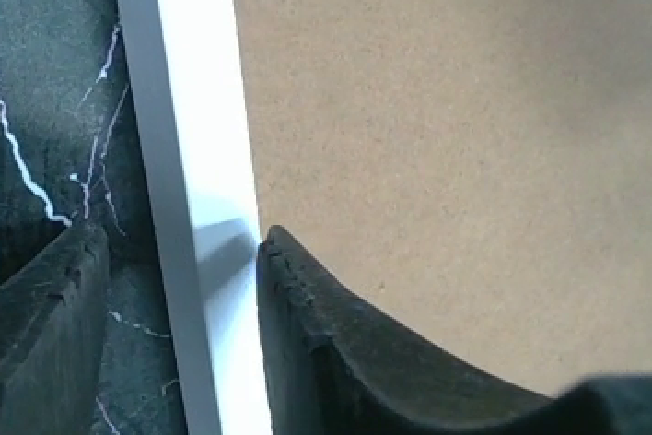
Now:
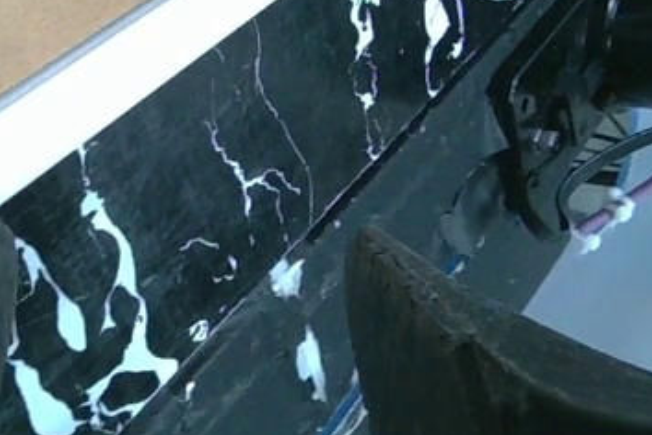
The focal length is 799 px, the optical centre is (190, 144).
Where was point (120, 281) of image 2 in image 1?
out of view
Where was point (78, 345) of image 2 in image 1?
out of view
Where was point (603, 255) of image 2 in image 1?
out of view
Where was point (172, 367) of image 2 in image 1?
out of view
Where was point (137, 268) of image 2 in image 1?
out of view
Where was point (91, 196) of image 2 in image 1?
out of view
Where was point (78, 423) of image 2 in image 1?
out of view
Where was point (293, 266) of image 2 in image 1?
out of view
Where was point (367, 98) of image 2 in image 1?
out of view
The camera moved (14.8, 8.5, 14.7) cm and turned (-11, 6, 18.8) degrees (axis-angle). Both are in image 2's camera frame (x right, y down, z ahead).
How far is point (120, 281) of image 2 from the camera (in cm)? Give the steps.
In image 1: out of view, so can't triangulate
Estimated depth ≈ 18.7 cm
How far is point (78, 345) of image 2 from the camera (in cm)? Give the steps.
In image 1: out of view, so can't triangulate
Estimated depth ≈ 18.1 cm
